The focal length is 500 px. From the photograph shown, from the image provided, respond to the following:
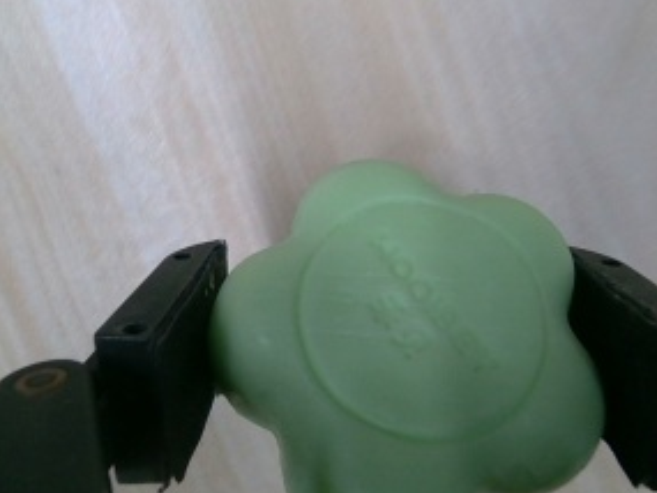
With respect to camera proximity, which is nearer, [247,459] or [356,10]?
[356,10]

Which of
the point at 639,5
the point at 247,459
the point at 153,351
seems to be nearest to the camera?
the point at 153,351

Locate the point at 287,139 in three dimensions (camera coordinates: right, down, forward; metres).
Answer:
(-0.011, -0.028, 0.128)

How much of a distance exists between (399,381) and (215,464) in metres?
0.104

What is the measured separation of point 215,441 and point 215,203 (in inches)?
2.75

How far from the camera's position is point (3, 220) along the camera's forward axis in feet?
0.440

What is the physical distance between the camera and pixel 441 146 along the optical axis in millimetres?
128

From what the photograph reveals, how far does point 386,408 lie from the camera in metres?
0.066

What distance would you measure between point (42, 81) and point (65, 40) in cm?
1.2

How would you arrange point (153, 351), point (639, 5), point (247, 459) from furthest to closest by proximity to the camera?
1. point (247, 459)
2. point (639, 5)
3. point (153, 351)

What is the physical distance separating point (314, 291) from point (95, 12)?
3.89 inches

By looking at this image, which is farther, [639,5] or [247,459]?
[247,459]

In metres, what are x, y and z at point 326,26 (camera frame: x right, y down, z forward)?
(0.000, -0.054, 0.122)

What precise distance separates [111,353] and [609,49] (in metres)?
0.130

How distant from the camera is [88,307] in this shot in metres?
0.139

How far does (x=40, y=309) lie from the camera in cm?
13.9

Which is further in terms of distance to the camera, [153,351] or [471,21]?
[471,21]

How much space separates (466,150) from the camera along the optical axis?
12.8cm

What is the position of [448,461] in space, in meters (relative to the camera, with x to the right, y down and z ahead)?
(0.015, 0.027, 0.063)

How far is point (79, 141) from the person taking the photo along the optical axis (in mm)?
129

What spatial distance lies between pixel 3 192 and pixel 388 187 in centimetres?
11.0

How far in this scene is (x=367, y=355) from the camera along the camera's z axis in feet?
0.223

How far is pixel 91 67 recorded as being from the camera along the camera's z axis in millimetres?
125
